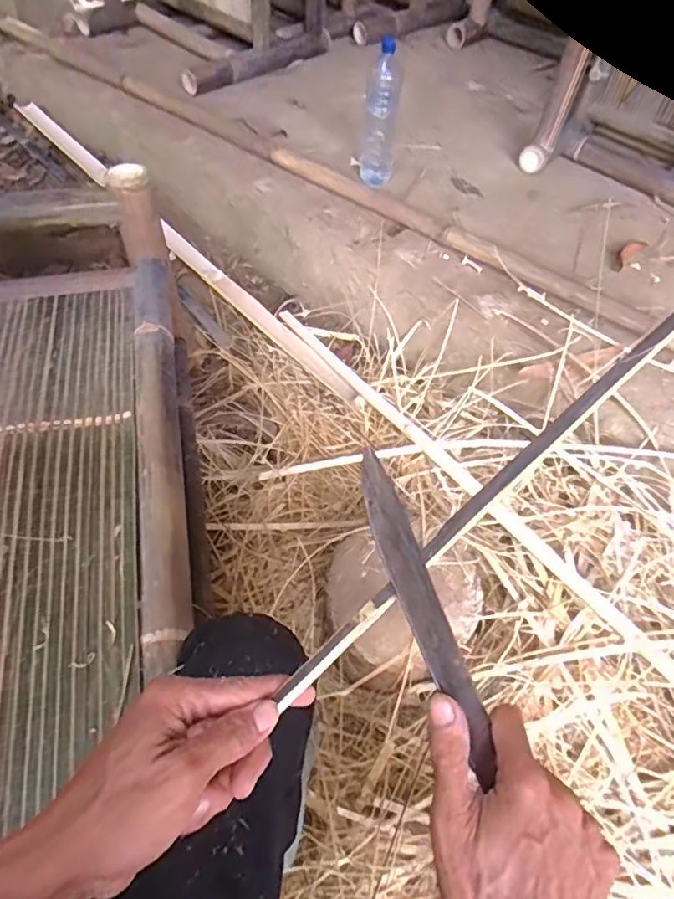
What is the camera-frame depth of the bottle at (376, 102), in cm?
140.0
